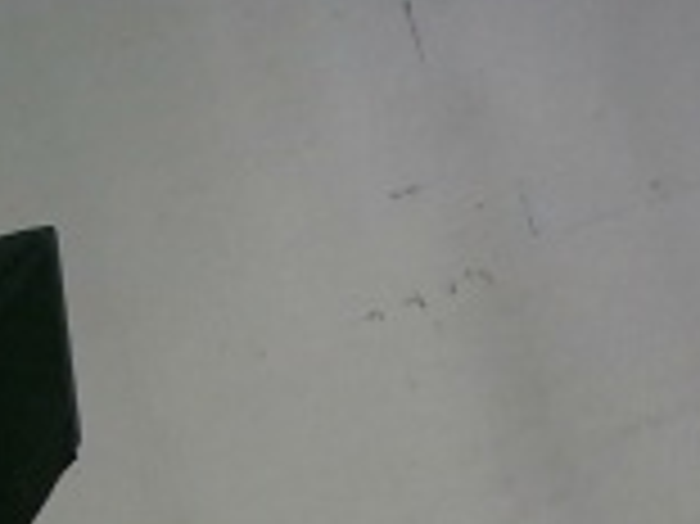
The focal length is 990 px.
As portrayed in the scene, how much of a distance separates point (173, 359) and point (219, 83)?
0.070 meters

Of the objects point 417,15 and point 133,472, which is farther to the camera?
point 133,472

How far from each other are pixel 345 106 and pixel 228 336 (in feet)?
0.211

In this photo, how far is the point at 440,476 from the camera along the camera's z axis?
255 mm

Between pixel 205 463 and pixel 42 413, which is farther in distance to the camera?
pixel 205 463

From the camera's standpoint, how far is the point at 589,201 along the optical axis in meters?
0.240

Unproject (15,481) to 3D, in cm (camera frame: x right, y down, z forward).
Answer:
(-2.9, 1.9, 8.9)

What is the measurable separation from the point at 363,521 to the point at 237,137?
4.08 inches

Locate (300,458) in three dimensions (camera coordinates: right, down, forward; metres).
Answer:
(-0.012, 0.050, 0.255)

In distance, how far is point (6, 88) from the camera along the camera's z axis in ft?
0.784

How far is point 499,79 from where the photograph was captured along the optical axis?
23.5 centimetres

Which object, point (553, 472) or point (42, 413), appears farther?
point (553, 472)

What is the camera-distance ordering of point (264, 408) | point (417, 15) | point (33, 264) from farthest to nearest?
point (264, 408) → point (417, 15) → point (33, 264)

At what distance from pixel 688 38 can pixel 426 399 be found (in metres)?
0.111

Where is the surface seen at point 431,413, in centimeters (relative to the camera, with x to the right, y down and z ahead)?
(2.1, 3.8, 25.2)

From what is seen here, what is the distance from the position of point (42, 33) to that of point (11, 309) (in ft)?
0.543

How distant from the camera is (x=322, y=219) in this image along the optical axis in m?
0.243

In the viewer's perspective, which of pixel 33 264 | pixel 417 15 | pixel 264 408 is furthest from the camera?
pixel 264 408

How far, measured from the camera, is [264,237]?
9.62 inches

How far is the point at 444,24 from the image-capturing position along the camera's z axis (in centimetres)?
23.2

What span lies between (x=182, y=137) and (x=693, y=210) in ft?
0.417

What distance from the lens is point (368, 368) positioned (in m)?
0.250

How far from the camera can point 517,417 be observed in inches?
9.91
